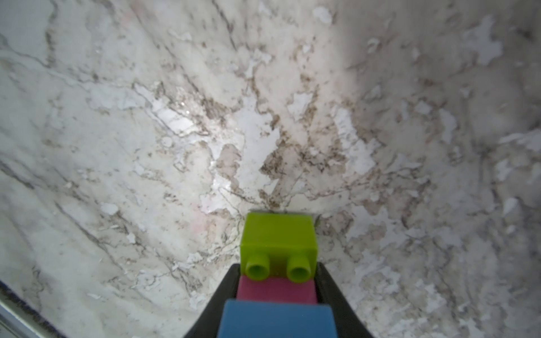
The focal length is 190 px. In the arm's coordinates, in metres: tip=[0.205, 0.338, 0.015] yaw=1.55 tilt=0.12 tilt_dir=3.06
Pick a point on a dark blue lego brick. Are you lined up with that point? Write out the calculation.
Dark blue lego brick: at (260, 319)
Spot straight below the gripper: (273, 259)
Gap right in the image ≈ -0.004 m
Gap up in the image ≈ 0.020 m (measured in the arm's xy plane; from this camera angle, the point appears below the landing spot)
Image right, in the arm's axes = (cos(yaw), sin(yaw)) = (cos(1.55), sin(1.55)) = (0.021, 1.000)
Image up, in the arm's axes = (-sin(yaw), cos(yaw)) = (-1.000, 0.021)
Move = gap right · image right + gap up · image up = -0.004 · (0.021, 1.000) + 0.020 · (-1.000, 0.021) = (-0.020, -0.004) m
Goal = tip + move = (0.205, 0.338) + (-0.020, -0.004) = (0.185, 0.334) m
Distance to move = √((-0.020)² + (-0.004)²) = 0.02040 m
Lined up (within 0.02 m)? 0.02040 ≥ 0.02, so no
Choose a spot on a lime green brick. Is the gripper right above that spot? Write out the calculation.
Lime green brick: at (279, 244)
Spot straight below the gripper: (273, 259)
Gap right in the image ≈ 0.002 m
Gap up in the image ≈ 0.026 m
Image right, in the arm's axes = (cos(yaw), sin(yaw)) = (cos(1.55), sin(1.55)) = (0.021, 1.000)
Image up, in the arm's axes = (-sin(yaw), cos(yaw)) = (-1.000, 0.021)
Move = gap right · image right + gap up · image up = 0.002 · (0.021, 1.000) + 0.026 · (-1.000, 0.021) = (-0.026, 0.003) m
Goal = tip + move = (0.205, 0.338) + (-0.026, 0.003) = (0.179, 0.341) m
Distance to move = √((-0.026)² + 0.003²) = 0.026 m
Lined up (within 0.02 m)? 0.026 ≥ 0.02, so no
